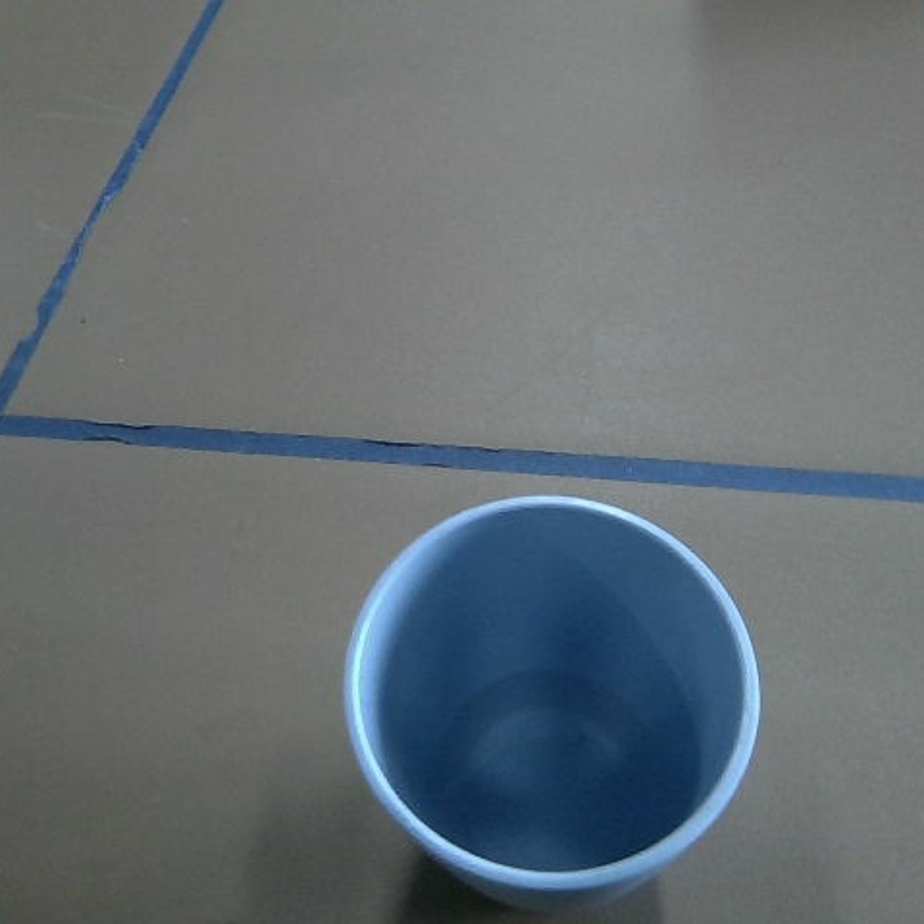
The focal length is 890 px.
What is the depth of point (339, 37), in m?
0.50
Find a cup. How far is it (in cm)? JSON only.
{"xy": [549, 684], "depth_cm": 25.6}
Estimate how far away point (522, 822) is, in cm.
25.0
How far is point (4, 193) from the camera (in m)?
0.45
